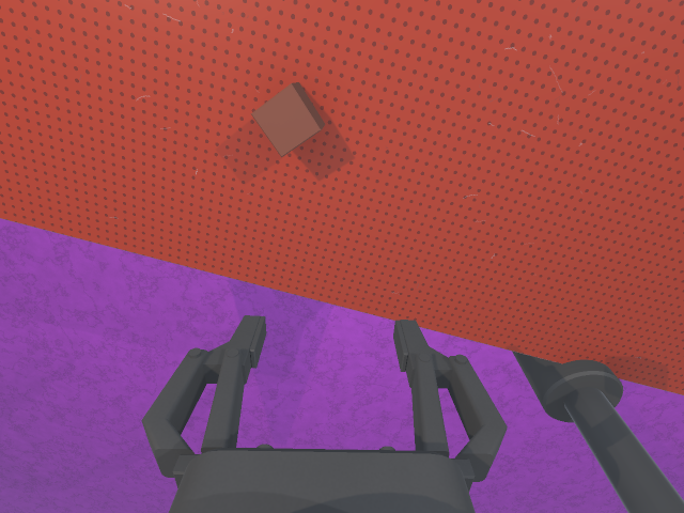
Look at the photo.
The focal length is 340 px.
What's the spatial distance between the surface at column 139, row 289 and the surface at column 305, row 280? (in inches) Format: JSON
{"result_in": 58.2}
I want to know how far the cube seen at column 289, row 119 is from the camera. (in inches) Format: JSON
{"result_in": 10.1}
Any idea how far the surface at column 378, row 311 is from the surface at column 360, row 190? (in inches) Format: JSON
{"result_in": 5.6}
